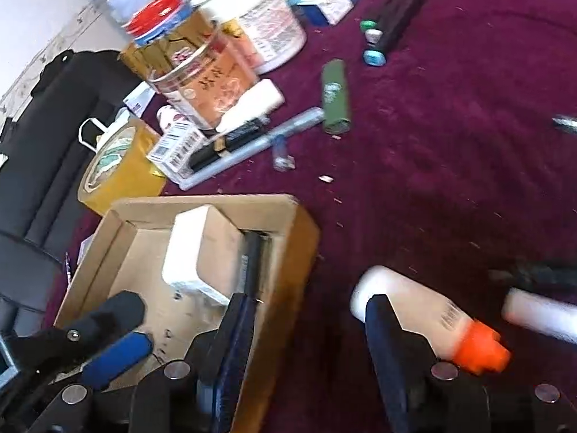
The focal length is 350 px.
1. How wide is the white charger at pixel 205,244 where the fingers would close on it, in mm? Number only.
45
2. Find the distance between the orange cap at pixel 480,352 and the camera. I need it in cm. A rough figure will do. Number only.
12
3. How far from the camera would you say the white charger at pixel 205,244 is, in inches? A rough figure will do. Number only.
8
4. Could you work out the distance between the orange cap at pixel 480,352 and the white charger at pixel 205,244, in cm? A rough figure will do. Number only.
15
